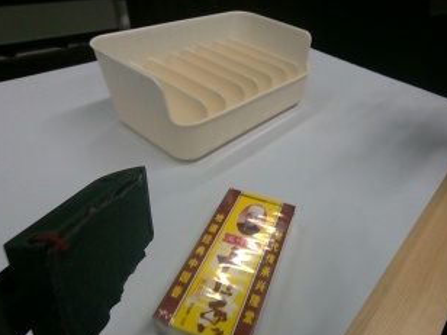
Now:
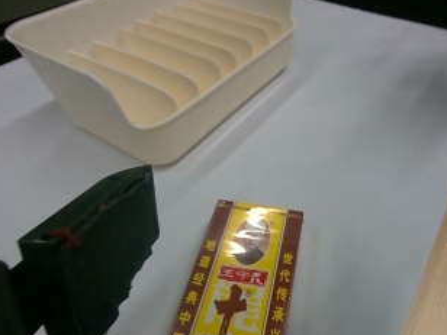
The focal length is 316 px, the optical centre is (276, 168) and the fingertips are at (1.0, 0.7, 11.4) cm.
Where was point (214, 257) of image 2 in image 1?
[221, 226]
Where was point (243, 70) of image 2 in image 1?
[263, 96]
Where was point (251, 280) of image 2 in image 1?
[248, 246]
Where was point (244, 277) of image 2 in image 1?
[242, 243]
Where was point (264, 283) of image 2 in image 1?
[258, 250]
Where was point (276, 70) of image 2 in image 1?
[289, 103]
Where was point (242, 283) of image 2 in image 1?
[240, 247]
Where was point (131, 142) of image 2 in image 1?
[165, 137]
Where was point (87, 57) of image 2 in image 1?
[142, 68]
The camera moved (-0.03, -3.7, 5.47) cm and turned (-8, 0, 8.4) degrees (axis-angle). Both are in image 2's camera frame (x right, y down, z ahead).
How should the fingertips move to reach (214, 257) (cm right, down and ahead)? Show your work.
In image 1: (221, 226)
Lens distortion: small
Without the rotation = (221, 226) rotated by (8, 0, -8.4) degrees = (228, 189)
Shift in y = 189 - 257 = -68 px
Pixels from centre = 189 - 168 = 21 px
Depth = (focal length · move down - pixels from centre · move ahead) / shift = (316 · (-3.7) - 21 · 5.47) / (-68) = (-1169.2 - 114.87) / (-68) = -1284.07 / (-68) = 18.9 cm
Right of the camera = (x - centre x) · depth / focal length = (214 - 276) · 18.9 / 316 = -3.7 cm
Down from the camera = (y - centre y) · depth / focal length = (257 - 168) · 18.9 / 316 = 5.3 cm
Offset = (right, down, depth) - fingertips = (-3.7, 5.3, 18.9) - (1.0, 0.7, 11.4) = (-4.7, 4.6, 7.5) cm
Between the fingers? no
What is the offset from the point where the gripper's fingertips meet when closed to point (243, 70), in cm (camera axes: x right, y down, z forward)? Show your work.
In image 1: (263, 96)
Lens distortion: small
Without the rotation = (263, 96) rotated by (8, 0, -8.4) degrees = (248, 51)
Shift in y = 51 - 70 = -19 px
Pixels from centre = 51 - 168 = -117 px
Depth = (focal length · move down - pixels from centre · move ahead) / shift = (316 · (-3.7) - (-117) · 5.47) / (-19) = (-1169.2 - (-639.99)) / (-19) = -529.21 / (-19) = 27.9 cm
Right of the camera = (x - centre x) · depth / focal length = (243 - 276) · 27.9 / 316 = -2.9 cm
Down from the camera = (y - centre y) · depth / focal length = (70 - 168) · 27.9 / 316 = -8.7 cm
Offset = (right, down, depth) - fingertips = (-2.9, -8.7, 27.9) - (1.0, 0.7, 11.4) = (-3.9, -9.4, 16.5) cm
Between the fingers? no
